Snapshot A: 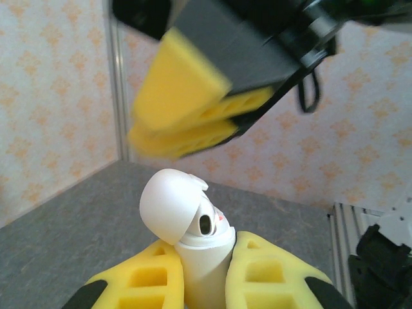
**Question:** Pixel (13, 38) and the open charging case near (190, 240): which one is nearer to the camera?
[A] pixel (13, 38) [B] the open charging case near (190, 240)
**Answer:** [B]

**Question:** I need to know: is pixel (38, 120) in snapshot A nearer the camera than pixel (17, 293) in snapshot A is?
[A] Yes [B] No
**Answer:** [B]

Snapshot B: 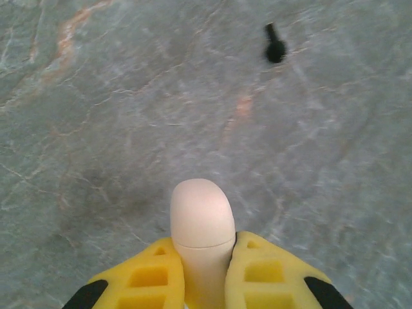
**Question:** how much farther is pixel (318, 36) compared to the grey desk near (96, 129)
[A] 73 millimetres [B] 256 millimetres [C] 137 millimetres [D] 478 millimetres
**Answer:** [A]

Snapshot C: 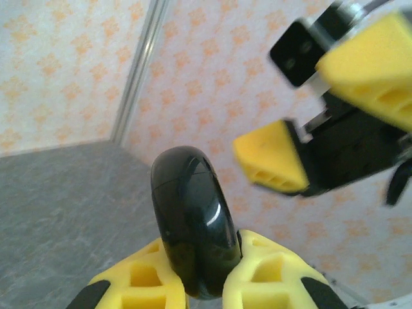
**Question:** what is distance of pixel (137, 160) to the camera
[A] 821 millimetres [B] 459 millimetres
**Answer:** [A]

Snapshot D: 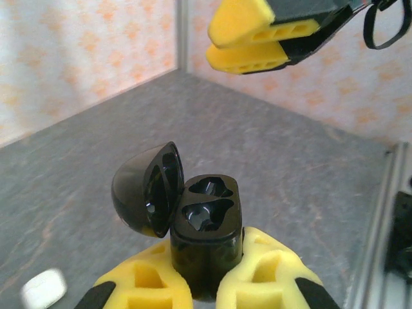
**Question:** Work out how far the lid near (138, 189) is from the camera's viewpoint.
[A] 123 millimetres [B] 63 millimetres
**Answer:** [B]

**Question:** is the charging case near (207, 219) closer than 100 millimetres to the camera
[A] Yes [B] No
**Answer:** [A]

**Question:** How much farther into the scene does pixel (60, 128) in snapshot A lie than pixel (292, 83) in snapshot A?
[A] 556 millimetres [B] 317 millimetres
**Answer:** [A]

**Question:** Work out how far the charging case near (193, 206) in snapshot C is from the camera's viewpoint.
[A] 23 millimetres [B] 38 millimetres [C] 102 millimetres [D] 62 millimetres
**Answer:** [D]

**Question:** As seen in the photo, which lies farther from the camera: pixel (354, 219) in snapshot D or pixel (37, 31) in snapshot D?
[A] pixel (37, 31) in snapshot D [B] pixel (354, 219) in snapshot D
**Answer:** [A]

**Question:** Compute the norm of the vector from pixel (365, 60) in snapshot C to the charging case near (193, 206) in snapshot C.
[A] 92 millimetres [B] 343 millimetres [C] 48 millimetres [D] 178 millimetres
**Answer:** [A]

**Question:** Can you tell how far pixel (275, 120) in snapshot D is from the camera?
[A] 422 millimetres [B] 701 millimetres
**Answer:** [B]

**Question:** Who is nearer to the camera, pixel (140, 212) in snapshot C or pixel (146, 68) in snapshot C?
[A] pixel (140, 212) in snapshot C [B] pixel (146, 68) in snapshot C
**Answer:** [A]

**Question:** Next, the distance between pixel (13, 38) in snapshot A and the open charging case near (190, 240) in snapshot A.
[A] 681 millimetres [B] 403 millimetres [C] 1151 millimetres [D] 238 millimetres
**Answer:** [A]

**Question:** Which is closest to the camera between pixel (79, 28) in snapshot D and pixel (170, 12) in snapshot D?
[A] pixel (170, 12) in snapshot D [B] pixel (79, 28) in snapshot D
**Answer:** [B]

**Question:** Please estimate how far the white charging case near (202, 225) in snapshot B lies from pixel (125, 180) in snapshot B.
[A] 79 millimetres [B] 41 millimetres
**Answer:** [A]

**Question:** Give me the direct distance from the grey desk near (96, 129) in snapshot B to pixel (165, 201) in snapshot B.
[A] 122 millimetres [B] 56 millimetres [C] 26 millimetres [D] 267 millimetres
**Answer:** [B]

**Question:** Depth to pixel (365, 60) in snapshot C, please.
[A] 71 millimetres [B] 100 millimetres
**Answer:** [B]

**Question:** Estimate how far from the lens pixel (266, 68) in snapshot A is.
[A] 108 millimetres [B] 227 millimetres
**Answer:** [A]

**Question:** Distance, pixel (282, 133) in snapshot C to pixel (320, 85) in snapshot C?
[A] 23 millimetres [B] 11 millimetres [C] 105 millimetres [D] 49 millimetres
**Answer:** [D]

